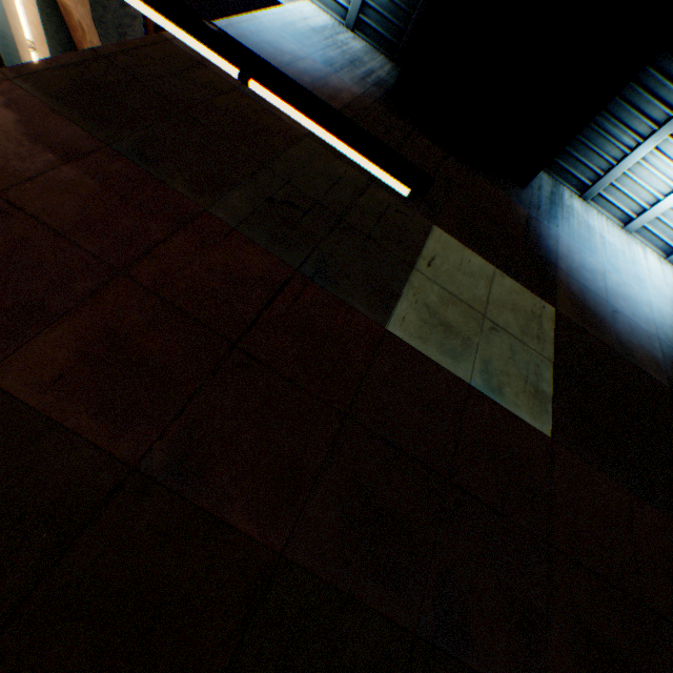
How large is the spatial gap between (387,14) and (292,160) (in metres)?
7.42

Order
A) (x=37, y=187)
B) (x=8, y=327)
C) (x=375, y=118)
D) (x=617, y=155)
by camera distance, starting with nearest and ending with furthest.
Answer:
(x=8, y=327) < (x=37, y=187) < (x=375, y=118) < (x=617, y=155)

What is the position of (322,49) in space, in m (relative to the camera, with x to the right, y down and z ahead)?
(-0.36, -7.29, 8.56)

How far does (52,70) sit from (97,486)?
5.79m

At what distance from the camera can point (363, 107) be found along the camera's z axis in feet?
25.9

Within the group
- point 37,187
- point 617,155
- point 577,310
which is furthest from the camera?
point 617,155

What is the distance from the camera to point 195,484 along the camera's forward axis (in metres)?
3.07

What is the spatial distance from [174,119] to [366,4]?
8271 millimetres

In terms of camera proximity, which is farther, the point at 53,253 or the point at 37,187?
the point at 37,187

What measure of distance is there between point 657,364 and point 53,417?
10.5 meters

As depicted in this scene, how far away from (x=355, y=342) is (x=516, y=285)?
4143 mm

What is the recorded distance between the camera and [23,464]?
270 centimetres

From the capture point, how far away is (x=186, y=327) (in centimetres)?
374

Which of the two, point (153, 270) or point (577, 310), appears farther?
point (577, 310)

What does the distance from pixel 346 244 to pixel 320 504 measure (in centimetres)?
376

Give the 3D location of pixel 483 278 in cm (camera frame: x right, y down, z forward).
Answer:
(279, -111, 640)

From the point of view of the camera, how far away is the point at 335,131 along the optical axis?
3.67 meters

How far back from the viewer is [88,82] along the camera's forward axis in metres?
4.96

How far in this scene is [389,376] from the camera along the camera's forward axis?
14.7 feet

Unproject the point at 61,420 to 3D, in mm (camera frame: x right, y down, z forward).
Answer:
(-2391, 727, 2926)

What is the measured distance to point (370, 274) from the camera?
5270 millimetres

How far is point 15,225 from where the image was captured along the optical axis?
357cm
